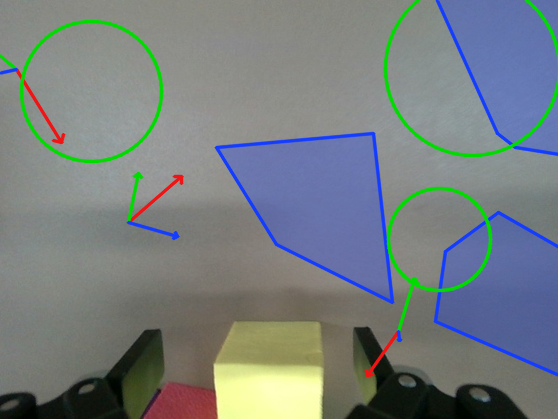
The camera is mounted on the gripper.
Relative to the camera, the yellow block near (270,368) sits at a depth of 0.182 metres.
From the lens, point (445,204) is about 0.228 metres away.
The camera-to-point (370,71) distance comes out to 0.222 metres.
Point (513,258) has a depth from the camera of 0.228 metres.
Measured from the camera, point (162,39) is 0.231 metres away.
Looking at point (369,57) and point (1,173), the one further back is point (1,173).
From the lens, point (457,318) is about 0.236 metres away.
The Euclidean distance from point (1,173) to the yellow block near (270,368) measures 0.248 metres.
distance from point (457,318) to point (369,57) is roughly 0.189 metres
